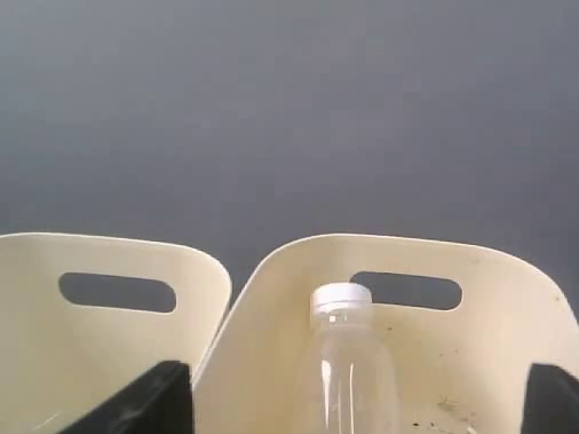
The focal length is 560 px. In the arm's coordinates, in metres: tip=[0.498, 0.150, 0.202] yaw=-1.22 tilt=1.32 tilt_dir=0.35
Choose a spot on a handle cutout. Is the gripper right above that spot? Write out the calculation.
Handle cutout: pixel (85, 289)
Spot straight below the gripper: below the image
Gap right in the image ≈ -0.188 m
Gap up in the image ≈ 0.232 m
Image right, in the arm's axes = (cos(yaw), sin(yaw)) = (cos(-1.22), sin(-1.22)) = (0.344, -0.939)
Image up, in the arm's axes = (-sin(yaw), cos(yaw)) = (0.939, 0.344)
Move = gap right × image right + gap up × image up = -0.188 × (0.344, -0.939) + 0.232 × (0.939, 0.344) = (0.153, 0.256) m
Goal = tip + move = (0.498, 0.150) + (0.153, 0.256) = (0.651, 0.406) m
Length of the move = √(0.153² + 0.256²) = 0.298 m
Lined up (within 0.02 m)? 0.298 ≥ 0.02, so no
